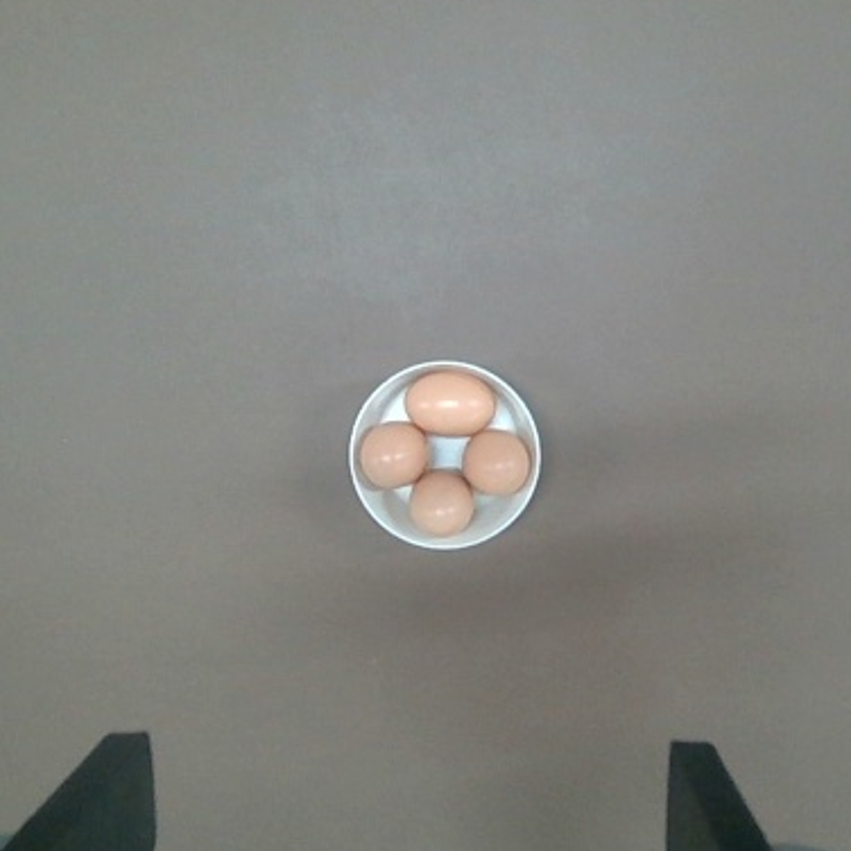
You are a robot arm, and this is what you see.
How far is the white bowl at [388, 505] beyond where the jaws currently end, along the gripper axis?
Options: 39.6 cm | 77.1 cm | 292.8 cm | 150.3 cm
39.6 cm
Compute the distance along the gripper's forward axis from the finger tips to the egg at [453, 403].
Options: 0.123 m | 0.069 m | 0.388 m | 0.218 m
0.388 m
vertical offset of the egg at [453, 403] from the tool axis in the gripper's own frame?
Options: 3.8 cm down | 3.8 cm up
3.8 cm up
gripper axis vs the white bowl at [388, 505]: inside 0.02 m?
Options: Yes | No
No
